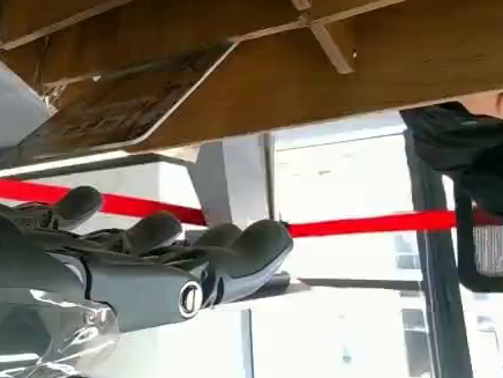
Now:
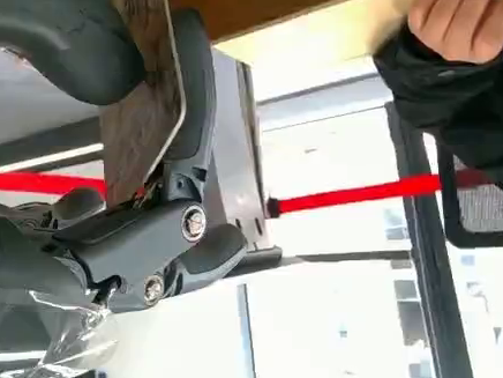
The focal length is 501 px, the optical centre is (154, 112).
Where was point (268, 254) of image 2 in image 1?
[278, 280]
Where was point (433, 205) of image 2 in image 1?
[447, 240]
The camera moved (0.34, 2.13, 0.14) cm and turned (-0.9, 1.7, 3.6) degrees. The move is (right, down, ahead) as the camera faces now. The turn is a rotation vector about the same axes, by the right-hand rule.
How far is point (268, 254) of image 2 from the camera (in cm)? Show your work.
In image 1: (278, 280)
Lens distortion: small
With the camera's turn undone = (278, 280) rotated by (0.9, -1.7, -3.6) degrees = (272, 263)
Disparity in y = 263 - 254 = 9 px, too small to triangulate
Estimated depth ≈ 131.3 cm
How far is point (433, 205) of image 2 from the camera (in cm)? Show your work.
In image 1: (447, 240)
Lens distortion: small
With the camera's turn undone = (447, 240) rotated by (0.9, -1.7, -3.6) degrees = (433, 212)
Disparity in y = 212 - 205 = 7 px, too small to triangulate
Estimated depth ≈ 308.1 cm
